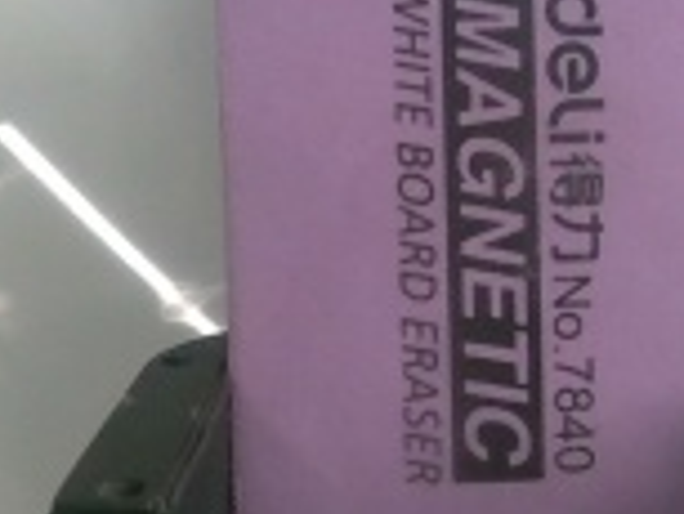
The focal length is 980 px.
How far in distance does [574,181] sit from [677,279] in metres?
0.013

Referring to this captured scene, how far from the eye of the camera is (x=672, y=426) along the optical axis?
8.3 centimetres

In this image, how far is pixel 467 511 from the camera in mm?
83

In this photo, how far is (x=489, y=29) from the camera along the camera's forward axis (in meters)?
0.084

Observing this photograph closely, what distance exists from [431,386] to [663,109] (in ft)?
0.101

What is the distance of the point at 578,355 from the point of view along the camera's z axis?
83 mm

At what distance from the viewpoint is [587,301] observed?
0.083 metres

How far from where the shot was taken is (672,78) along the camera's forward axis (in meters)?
0.083

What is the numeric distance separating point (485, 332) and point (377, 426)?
0.012 meters

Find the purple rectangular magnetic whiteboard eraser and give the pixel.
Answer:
(489, 265)

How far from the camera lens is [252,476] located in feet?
0.277

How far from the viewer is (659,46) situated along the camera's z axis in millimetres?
83

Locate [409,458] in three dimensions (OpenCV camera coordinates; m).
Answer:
(0.006, 0.018, 0.084)

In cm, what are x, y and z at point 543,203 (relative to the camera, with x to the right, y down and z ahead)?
(1.7, -0.4, 8.3)
